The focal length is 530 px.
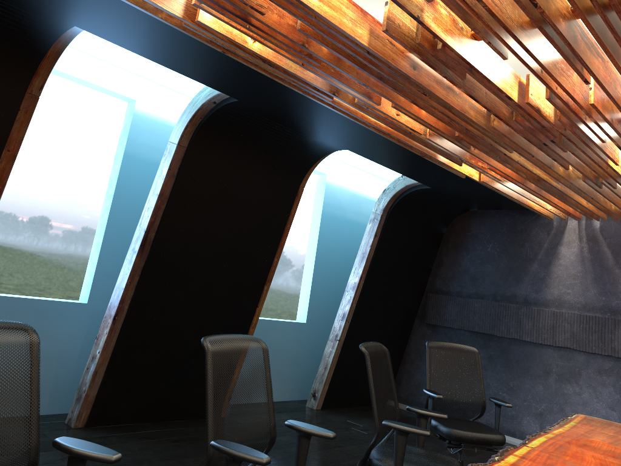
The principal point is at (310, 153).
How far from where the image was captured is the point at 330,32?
10.0ft

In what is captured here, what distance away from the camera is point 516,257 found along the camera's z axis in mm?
7511

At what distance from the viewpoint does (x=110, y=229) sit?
5685mm

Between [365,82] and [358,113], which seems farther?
[358,113]

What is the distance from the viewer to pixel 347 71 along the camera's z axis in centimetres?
347

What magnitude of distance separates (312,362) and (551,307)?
3.40m

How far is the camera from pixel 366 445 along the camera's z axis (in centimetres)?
575

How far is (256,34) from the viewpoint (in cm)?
312

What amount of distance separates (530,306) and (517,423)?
1493 mm

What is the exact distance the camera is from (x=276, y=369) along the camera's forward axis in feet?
23.8

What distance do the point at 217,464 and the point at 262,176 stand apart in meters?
3.39

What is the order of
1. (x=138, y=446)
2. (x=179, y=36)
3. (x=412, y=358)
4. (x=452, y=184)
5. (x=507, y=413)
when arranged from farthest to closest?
1. (x=412, y=358)
2. (x=507, y=413)
3. (x=452, y=184)
4. (x=138, y=446)
5. (x=179, y=36)

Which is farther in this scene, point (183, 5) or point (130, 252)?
point (130, 252)

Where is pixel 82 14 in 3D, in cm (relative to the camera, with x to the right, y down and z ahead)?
(-150, -91, 350)

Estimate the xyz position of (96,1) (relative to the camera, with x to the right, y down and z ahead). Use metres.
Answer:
(-1.32, -0.94, 3.29)

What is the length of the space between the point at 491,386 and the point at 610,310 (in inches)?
74.0

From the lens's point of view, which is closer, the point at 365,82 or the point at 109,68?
the point at 365,82

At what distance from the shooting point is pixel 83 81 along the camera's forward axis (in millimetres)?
5641

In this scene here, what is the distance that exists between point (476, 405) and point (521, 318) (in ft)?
8.53

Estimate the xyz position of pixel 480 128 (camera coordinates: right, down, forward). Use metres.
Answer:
(1.33, -0.20, 4.18)

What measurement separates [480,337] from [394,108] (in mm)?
4938

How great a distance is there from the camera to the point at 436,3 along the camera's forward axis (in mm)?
2829

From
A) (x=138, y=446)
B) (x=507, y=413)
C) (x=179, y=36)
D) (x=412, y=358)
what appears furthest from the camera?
(x=412, y=358)
